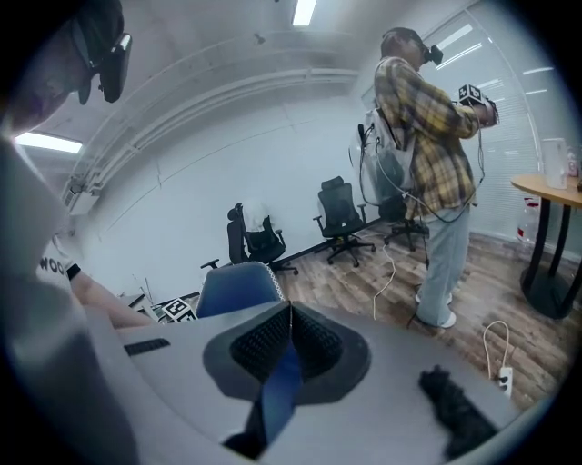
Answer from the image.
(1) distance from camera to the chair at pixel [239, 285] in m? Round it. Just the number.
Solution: 0.4
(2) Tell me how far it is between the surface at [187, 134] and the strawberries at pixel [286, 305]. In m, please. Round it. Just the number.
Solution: No strawberries in this image.
